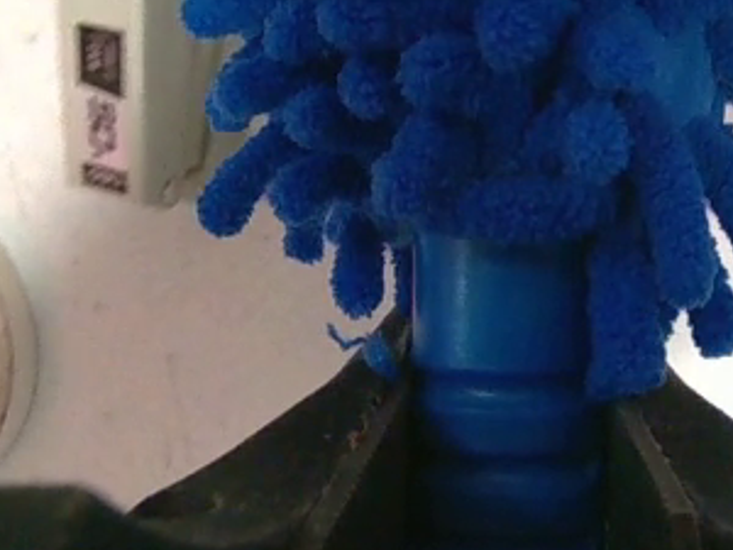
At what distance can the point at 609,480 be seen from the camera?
108 millimetres

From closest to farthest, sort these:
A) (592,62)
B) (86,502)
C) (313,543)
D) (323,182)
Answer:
(86,502) → (313,543) → (592,62) → (323,182)

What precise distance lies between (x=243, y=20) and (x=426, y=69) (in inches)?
1.10

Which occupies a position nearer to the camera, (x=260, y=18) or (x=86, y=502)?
(x=86, y=502)

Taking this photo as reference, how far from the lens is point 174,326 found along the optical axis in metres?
0.281

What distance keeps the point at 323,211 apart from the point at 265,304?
15.2 centimetres

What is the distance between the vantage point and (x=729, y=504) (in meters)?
0.073

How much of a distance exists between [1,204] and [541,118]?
0.234m

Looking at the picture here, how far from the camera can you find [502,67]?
9.5cm

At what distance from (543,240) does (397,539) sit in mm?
34

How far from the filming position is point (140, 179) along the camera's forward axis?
238 millimetres

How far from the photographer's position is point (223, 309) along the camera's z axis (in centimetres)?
27.4

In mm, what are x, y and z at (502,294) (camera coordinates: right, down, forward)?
(15, 2, 107)

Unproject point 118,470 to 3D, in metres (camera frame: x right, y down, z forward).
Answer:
(-0.070, 0.056, 0.296)

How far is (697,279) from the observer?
0.097m

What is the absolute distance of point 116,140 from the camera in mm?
236

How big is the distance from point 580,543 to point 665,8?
6.1 centimetres

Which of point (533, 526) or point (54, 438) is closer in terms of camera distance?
point (533, 526)

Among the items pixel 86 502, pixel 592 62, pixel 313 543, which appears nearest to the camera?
pixel 86 502

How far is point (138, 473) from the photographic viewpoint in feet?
0.963

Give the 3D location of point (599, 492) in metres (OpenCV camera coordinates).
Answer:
(0.027, 0.025, 0.111)

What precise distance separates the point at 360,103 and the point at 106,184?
0.151m

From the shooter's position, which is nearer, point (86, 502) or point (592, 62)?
point (86, 502)
